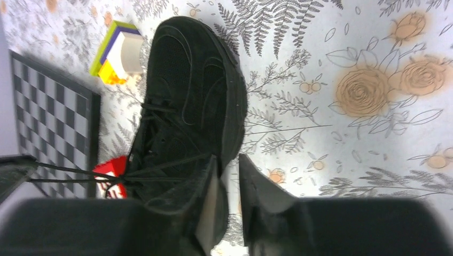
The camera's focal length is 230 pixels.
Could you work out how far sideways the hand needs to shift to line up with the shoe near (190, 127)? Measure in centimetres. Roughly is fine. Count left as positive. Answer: 3
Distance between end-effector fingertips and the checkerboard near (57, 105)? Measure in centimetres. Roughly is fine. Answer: 44
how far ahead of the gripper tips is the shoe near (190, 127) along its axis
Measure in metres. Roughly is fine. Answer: 0.06
